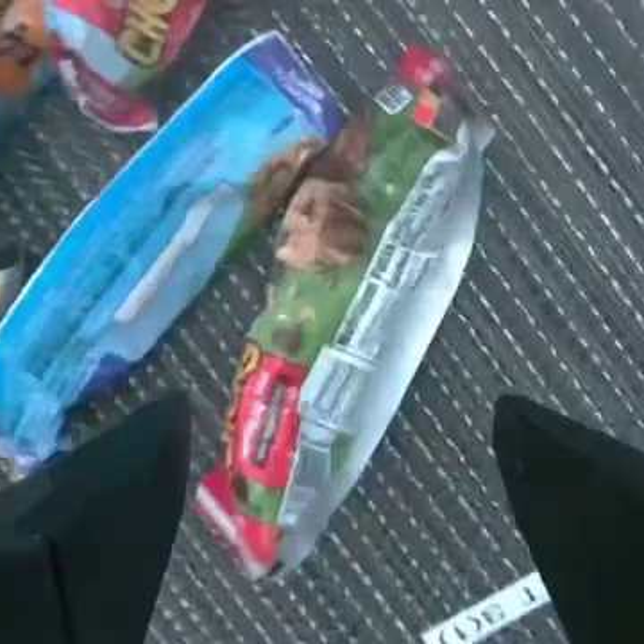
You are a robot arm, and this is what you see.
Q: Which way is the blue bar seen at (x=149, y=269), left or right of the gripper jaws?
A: left
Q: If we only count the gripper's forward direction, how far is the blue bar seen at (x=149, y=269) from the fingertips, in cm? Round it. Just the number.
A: 5
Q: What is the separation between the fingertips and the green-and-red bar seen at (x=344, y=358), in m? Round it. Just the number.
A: 0.03
